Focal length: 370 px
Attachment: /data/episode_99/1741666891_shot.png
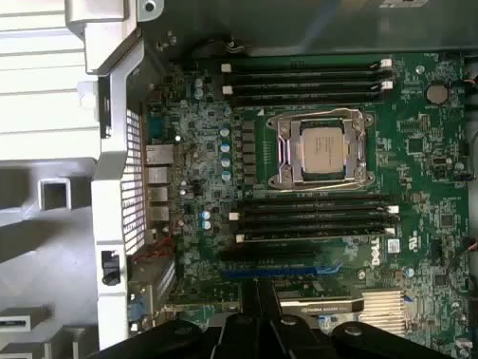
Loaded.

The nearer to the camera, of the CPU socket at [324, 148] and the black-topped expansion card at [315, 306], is the black-topped expansion card.
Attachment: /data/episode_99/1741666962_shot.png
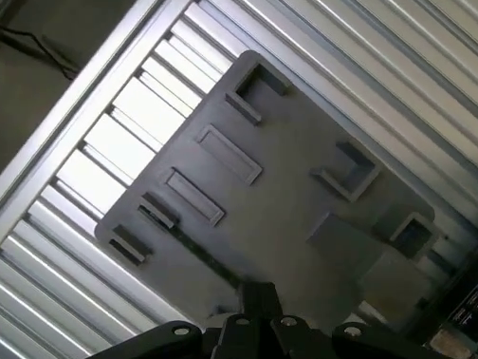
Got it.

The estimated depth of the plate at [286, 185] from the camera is 31.5 cm.
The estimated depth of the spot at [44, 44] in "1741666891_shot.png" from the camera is 37.2 cm.
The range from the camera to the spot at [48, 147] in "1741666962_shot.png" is 32.0 cm.
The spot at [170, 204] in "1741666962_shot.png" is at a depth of 31.2 cm.
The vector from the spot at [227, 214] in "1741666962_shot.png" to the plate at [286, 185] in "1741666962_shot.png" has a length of 5.5 cm.
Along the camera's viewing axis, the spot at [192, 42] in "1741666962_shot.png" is 31.5 cm out.
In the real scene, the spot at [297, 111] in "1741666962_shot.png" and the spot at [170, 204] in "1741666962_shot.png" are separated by 13.2 cm, point to point.
